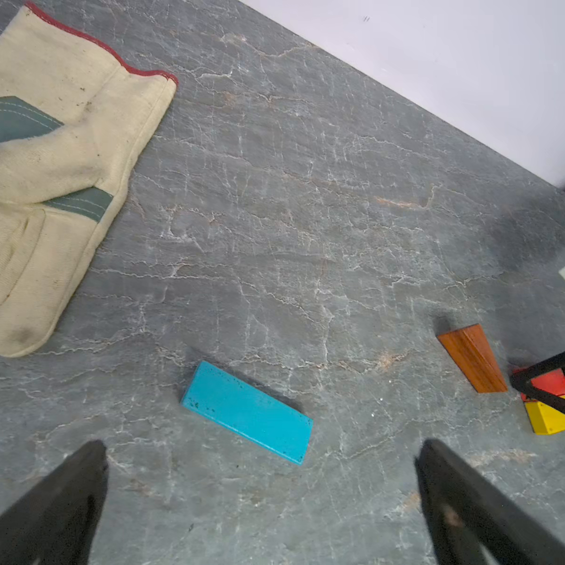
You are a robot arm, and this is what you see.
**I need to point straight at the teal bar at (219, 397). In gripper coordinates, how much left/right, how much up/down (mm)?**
24 millimeters to the left; 73 millimeters down

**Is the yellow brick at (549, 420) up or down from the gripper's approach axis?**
down

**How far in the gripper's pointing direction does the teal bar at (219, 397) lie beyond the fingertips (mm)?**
92 millimeters

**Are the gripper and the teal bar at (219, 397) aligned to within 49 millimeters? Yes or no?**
no

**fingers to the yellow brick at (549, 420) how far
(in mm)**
371 millimeters

